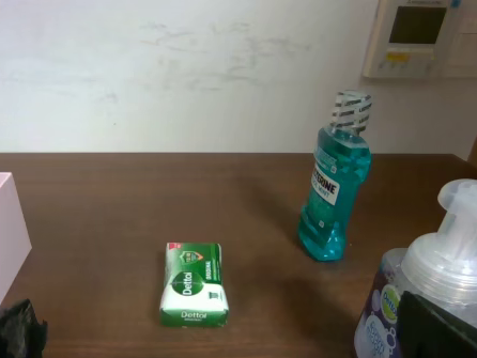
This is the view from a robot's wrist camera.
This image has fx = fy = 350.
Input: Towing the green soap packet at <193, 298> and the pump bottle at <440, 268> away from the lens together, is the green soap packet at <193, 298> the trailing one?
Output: No
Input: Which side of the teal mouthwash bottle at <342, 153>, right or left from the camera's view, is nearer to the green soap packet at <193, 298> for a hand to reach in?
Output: Left
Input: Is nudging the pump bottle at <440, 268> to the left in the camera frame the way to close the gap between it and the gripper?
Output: Yes
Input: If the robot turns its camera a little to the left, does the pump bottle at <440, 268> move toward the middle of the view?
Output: No
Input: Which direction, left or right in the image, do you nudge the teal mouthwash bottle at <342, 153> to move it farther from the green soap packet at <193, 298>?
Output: Right
